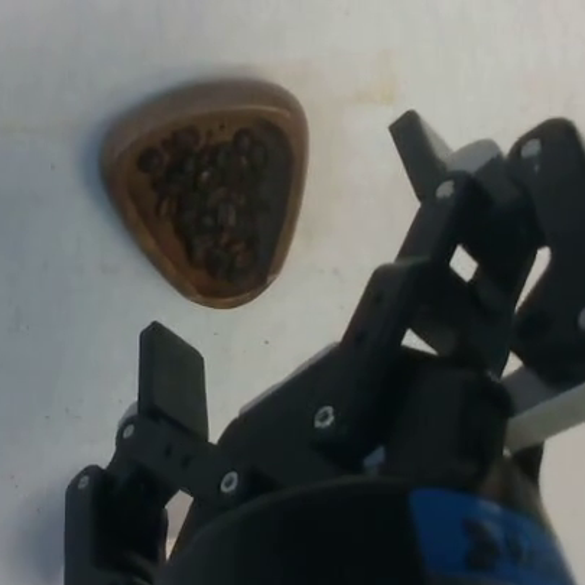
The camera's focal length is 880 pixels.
Question: Find the distance between the object at 210,188 and the camera.
Answer: 13.3 inches.

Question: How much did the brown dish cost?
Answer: The photo doesn't show what the dish cost, so I can't tell.

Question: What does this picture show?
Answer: A black robotic gripper is open near a rounded triangular brown dish holding dark beans on a white surface.

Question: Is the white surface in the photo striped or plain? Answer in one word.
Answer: Plain

